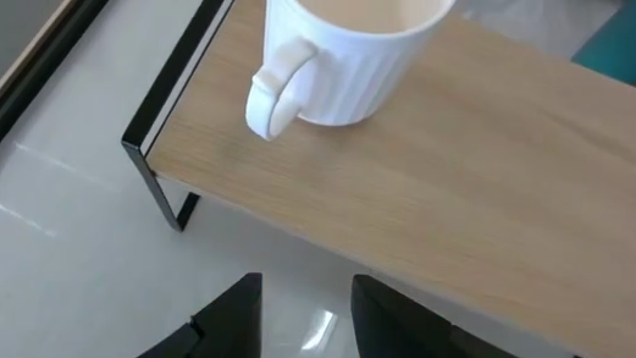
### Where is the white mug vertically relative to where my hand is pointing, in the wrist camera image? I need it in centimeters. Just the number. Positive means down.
-6.3

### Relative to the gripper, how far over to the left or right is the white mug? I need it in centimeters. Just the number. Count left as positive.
-2.1

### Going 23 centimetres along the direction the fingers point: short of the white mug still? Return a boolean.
false

